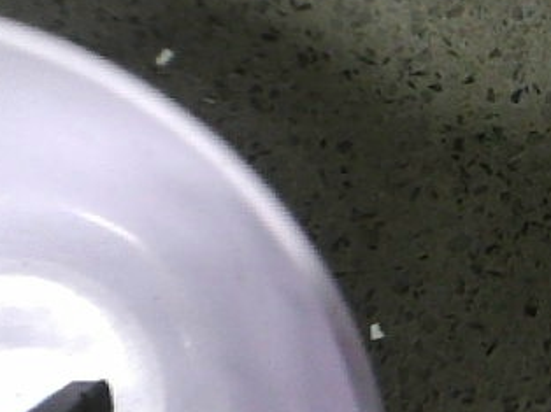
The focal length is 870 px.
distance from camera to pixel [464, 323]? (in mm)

179

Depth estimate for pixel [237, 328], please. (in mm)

159

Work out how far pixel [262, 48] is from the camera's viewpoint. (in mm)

173

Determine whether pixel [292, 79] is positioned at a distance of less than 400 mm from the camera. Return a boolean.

True

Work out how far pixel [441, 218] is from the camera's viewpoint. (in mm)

177

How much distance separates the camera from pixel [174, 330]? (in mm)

170

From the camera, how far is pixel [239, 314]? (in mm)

157

